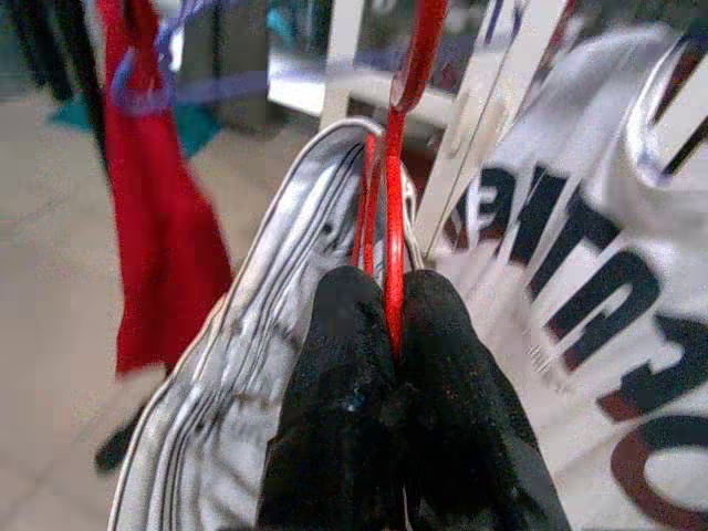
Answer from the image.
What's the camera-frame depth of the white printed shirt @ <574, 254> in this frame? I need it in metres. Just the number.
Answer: 0.356
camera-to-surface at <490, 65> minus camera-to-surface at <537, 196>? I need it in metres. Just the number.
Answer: 0.470
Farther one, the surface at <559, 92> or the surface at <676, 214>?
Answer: surface at <559, 92>
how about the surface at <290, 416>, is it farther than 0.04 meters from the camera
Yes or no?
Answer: yes
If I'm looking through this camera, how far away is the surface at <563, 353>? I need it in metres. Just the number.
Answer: 0.358
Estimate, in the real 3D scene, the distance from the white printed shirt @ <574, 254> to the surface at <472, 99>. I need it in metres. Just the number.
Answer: 0.647
